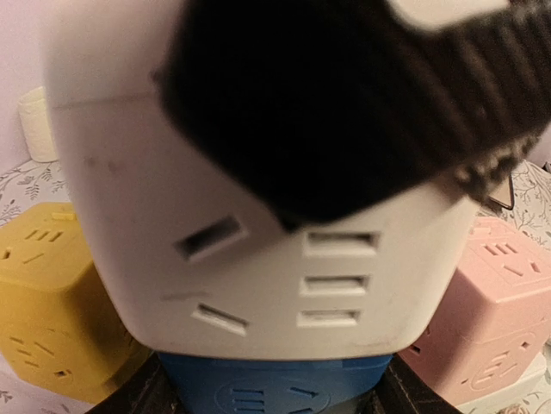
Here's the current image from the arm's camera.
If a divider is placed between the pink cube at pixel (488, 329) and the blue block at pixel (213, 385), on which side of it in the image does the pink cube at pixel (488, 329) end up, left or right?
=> right
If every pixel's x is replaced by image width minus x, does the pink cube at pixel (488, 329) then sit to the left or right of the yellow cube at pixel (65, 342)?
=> left
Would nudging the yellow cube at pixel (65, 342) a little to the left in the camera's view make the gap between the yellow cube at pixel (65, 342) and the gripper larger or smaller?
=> larger
